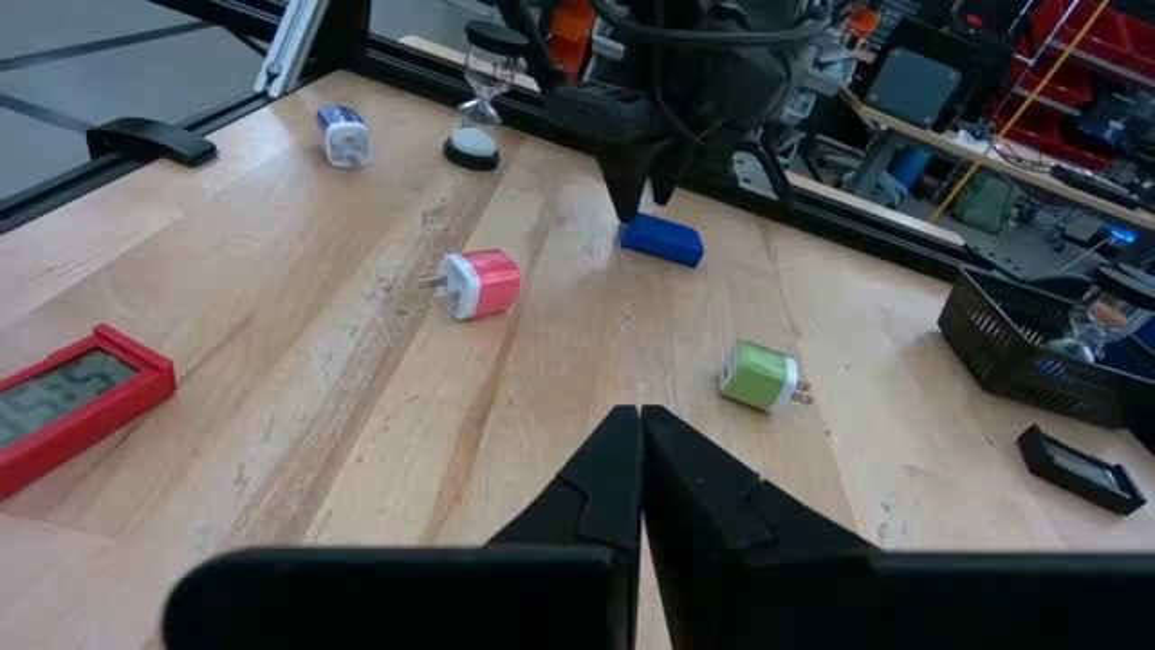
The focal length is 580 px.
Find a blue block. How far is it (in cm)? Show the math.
Position in the image: (656, 235)
Edges: (625, 227), (703, 250)
Size in the image = √((703 - 625)² + (250 - 227)²) = 81 px
True size ≈ 6.2 cm
Distance = focal length · true size / size in the image = 580 · 6.2 / 81 = 44.4 cm
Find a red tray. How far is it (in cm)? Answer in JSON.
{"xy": [1105, 44], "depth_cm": 400.1}
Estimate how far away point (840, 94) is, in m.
2.06
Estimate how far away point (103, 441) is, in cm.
20.1
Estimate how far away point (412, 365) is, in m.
0.28
